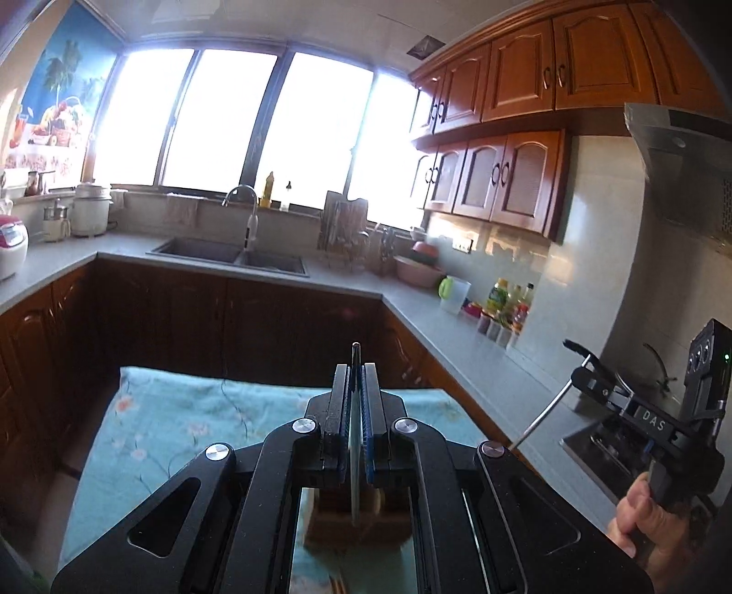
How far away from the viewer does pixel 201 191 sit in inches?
60.85

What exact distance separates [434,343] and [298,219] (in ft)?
3.68

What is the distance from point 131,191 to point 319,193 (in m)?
1.34

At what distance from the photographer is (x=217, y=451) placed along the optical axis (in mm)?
63

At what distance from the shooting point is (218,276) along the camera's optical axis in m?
1.11

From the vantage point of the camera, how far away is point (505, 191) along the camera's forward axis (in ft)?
3.13

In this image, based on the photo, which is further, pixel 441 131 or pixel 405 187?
pixel 405 187

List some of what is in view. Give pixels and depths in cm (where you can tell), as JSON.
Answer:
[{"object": "wooden holder block", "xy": [357, 521]}, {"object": "teal floral cloth", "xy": [182, 425], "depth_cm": 39.5}]

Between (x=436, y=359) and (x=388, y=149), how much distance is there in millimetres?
1585

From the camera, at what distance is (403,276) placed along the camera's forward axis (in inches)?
67.13

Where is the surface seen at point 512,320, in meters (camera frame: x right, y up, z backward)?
(0.689, -0.091, -1.082)

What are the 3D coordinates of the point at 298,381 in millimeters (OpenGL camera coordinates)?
(-280, -417, -1394)

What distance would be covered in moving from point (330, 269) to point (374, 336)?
0.46 meters

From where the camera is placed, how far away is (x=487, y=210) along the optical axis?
1.06 m

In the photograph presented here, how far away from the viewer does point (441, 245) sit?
1.85 m

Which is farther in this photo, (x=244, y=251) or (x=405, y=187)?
(x=405, y=187)

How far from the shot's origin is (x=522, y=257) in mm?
1165

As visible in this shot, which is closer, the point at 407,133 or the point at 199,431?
the point at 199,431
